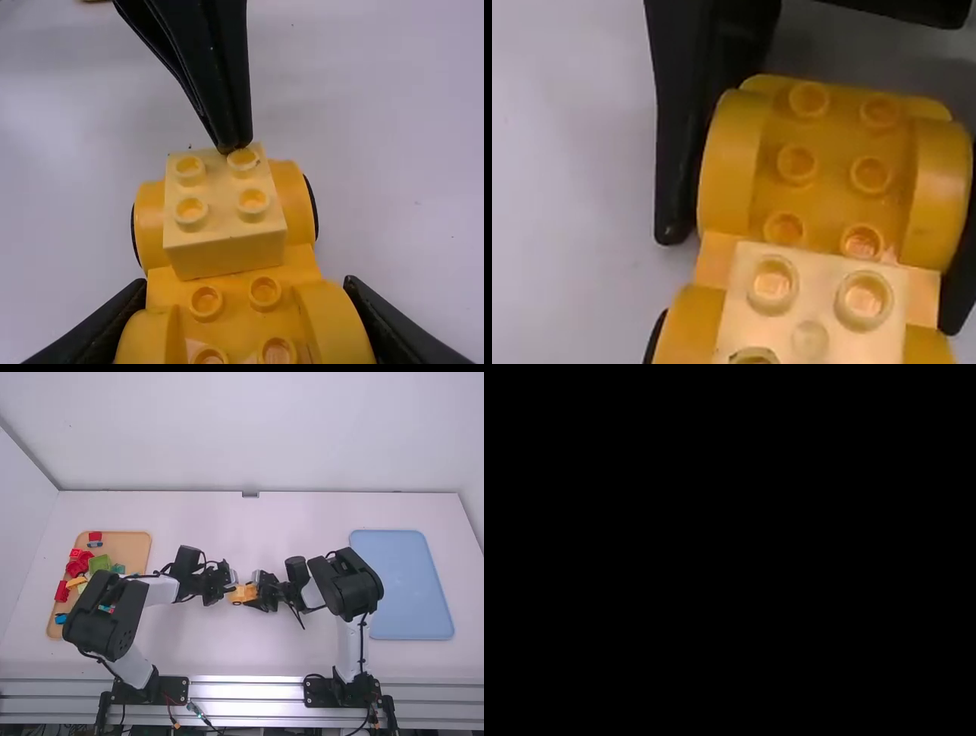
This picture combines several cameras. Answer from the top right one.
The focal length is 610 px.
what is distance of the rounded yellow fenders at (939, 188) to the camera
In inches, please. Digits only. 4.7
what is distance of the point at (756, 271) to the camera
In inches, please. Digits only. 4.2
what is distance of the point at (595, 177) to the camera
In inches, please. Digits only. 6.3
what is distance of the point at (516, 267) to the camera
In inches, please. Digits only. 5.9
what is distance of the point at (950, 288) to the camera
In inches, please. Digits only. 5.0
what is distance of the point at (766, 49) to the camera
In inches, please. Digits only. 6.8
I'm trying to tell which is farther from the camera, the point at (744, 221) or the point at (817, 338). point at (744, 221)
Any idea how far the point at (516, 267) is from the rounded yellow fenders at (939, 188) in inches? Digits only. 4.0
